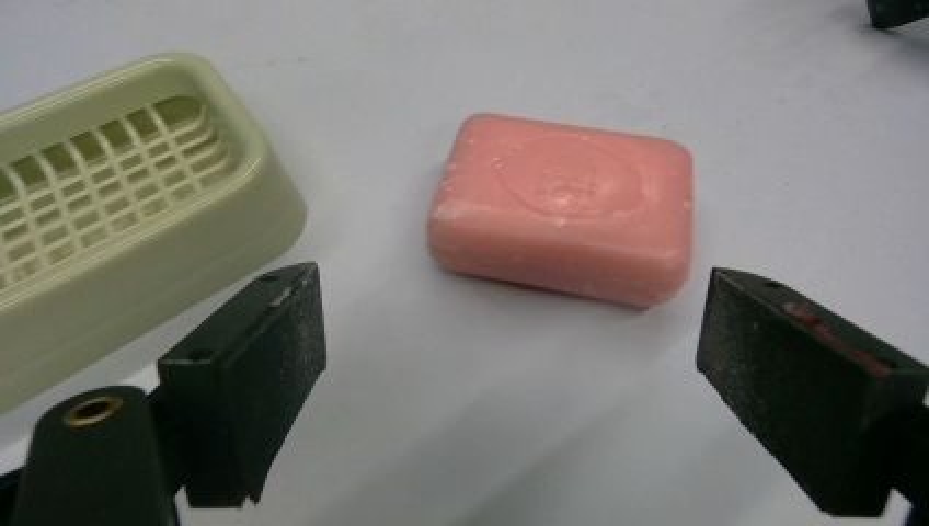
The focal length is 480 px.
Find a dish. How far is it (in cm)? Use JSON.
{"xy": [119, 198], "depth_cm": 15.9}
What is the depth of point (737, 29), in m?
0.227
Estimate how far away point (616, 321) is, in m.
0.148
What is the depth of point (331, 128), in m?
0.198
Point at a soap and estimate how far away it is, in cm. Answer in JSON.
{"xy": [564, 204], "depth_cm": 13.7}
